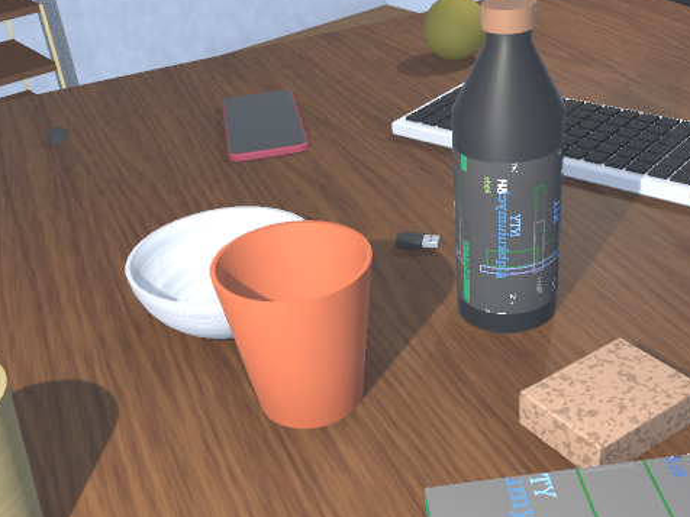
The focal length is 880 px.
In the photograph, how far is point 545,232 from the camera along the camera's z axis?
0.542m

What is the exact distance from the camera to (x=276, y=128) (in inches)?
35.18

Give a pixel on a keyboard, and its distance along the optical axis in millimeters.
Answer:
(619, 146), 760 millimeters

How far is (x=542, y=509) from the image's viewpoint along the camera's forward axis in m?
0.414

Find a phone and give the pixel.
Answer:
(263, 126)

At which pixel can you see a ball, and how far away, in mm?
(454, 26), 995 mm

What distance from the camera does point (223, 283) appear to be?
0.502 metres

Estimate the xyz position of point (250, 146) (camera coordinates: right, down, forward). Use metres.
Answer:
(-0.091, -0.107, 0.859)

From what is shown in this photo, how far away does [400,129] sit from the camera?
0.862 m

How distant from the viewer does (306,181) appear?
800 mm

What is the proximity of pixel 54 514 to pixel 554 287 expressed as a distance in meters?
0.333

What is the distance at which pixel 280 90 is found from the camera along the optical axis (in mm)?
986

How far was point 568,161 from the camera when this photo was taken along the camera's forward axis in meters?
0.752

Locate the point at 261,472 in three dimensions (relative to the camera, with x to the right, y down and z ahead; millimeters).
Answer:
(-46, 119, 484)
